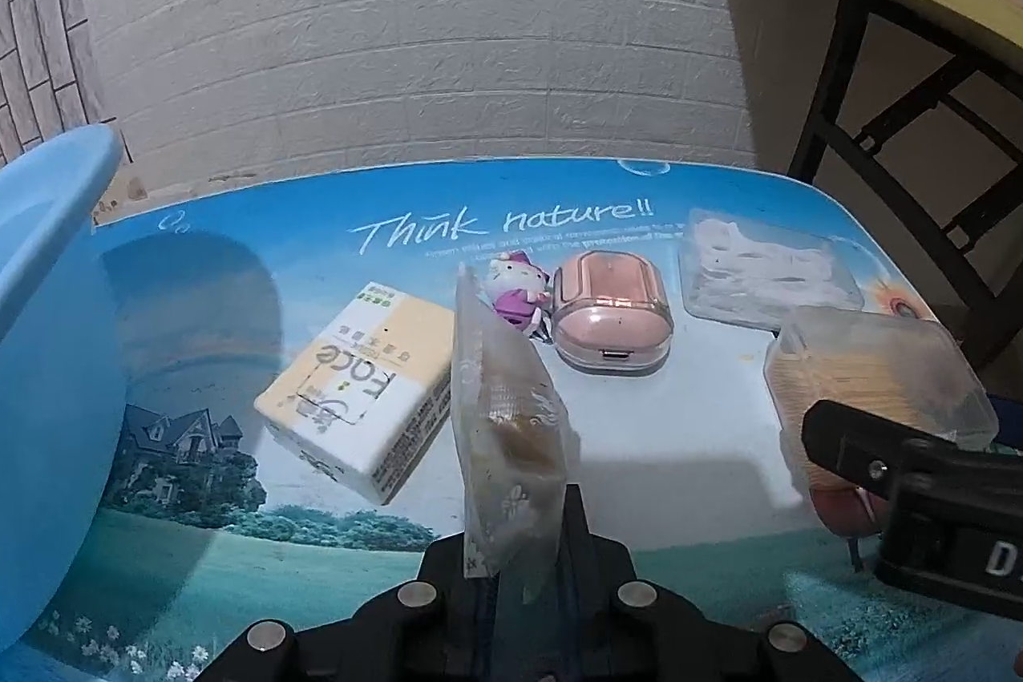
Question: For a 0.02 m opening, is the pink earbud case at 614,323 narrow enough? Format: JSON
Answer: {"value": false}

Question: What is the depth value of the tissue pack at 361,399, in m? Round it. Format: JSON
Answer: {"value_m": 0.13}

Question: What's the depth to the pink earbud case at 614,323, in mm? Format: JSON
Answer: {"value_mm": 155}

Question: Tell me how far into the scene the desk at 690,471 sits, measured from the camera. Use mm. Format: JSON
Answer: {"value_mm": 147}

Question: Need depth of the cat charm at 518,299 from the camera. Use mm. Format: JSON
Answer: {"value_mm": 171}

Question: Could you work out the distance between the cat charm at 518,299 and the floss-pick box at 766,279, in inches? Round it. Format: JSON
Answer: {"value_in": 4}

